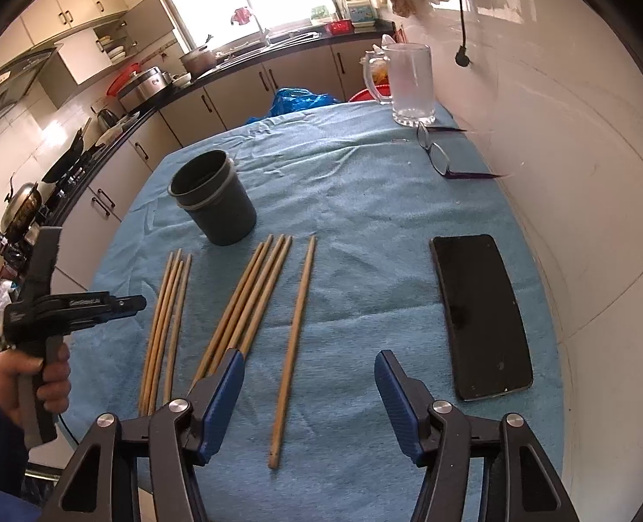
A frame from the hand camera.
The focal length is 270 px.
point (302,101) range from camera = 75.9 centimeters.
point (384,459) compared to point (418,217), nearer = Point (384,459).
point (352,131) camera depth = 42.8 centimeters.
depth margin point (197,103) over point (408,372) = 104.5 centimeters.
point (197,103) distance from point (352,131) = 133.0 centimeters.
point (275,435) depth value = 17.7 centimeters.
